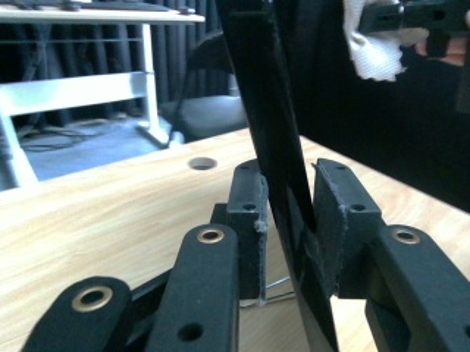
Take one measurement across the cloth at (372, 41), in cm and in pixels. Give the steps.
Real size ~ 7.0 cm
Edges: (347, 41), (417, 41)
Size in pixels = 417 - 347 = 70 px
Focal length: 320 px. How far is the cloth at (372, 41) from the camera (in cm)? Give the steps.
Depth = focal length * real size / size in pixels = 320 * 7.0 / 70 = 32.0 cm
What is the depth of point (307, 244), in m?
0.10
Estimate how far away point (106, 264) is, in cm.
35.0
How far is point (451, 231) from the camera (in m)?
0.46
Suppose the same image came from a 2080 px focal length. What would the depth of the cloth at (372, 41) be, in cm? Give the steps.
Depth = focal length * real size / size in pixels = 2080 * 7.0 / 70 = 208.0 cm
